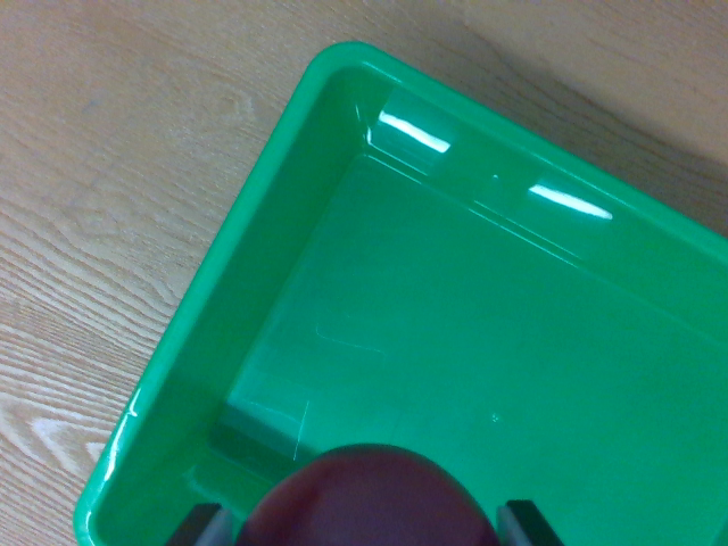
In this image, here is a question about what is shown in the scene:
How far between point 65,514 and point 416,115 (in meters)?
0.36

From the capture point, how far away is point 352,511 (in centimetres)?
11.8

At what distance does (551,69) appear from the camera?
464mm

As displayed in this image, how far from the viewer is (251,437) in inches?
18.68

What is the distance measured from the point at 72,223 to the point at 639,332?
38.8cm

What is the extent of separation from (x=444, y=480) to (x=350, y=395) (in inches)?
13.65

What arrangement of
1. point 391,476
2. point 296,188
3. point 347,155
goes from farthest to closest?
point 347,155 → point 296,188 → point 391,476

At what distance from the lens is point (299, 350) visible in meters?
0.47

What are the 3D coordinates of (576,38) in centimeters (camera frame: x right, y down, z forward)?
(13.7, -16.0, 46.3)

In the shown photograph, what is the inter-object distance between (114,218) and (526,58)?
29.5 centimetres

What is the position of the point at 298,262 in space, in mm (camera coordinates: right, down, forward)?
(-48, -13, 467)

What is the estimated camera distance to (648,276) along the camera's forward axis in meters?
0.43

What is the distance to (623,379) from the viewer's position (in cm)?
47.2

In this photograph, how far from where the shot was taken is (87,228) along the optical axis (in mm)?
471

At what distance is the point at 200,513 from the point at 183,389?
25.4 cm

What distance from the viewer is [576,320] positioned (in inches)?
18.50

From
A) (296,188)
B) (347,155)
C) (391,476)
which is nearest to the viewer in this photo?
(391,476)

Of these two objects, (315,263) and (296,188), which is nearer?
(296,188)

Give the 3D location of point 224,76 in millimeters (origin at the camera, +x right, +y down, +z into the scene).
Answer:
(-96, -136, 464)

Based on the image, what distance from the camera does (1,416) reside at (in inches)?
18.87

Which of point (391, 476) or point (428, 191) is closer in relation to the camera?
point (391, 476)

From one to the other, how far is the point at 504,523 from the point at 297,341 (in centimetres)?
34.2
